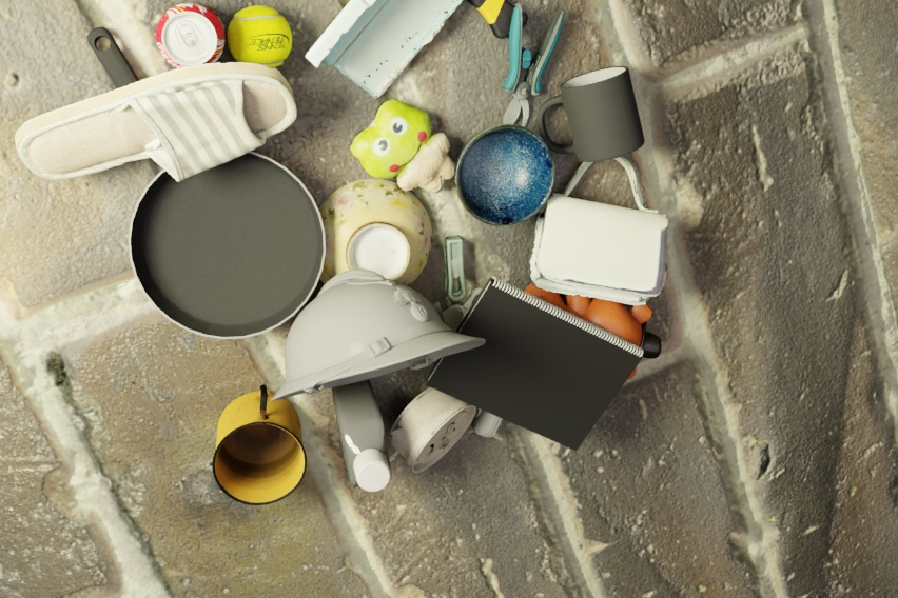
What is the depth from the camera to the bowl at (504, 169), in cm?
109.0
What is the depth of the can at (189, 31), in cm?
95.9
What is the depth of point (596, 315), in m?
1.104
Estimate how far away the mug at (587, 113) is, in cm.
109.3
